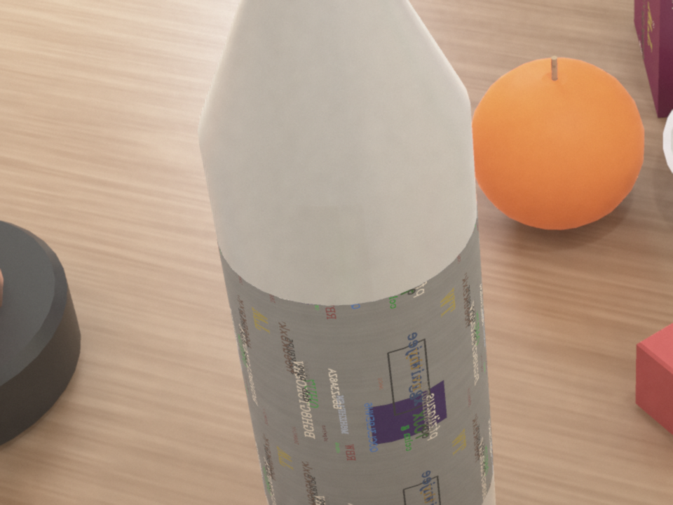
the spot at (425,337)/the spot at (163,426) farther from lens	The spot at (163,426)
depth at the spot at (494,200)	72.4 centimetres
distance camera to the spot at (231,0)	89.0 centimetres
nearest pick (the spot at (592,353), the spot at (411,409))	The spot at (411,409)
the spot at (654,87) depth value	78.9 centimetres
